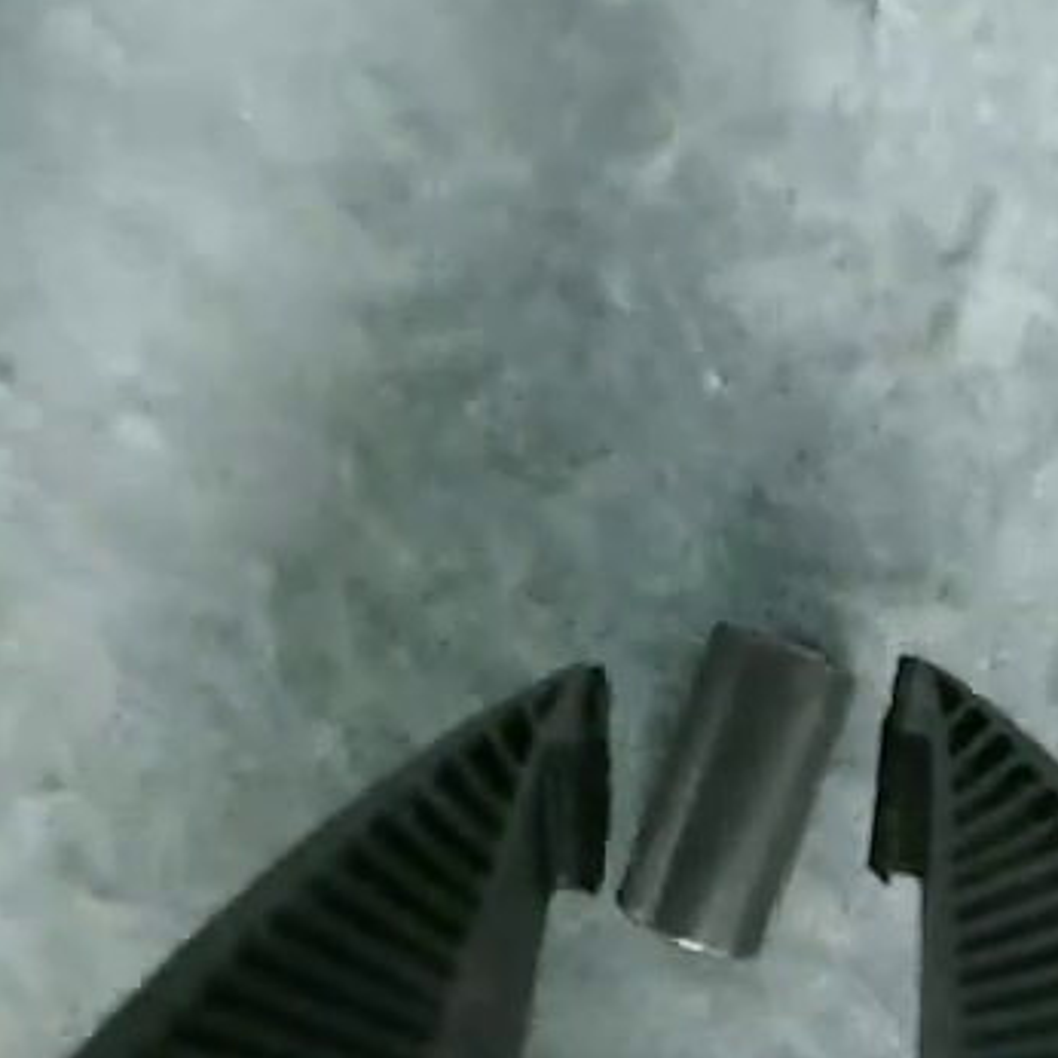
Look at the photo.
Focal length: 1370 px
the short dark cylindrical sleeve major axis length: 0.034 meters
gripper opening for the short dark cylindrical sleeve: 0.017 meters
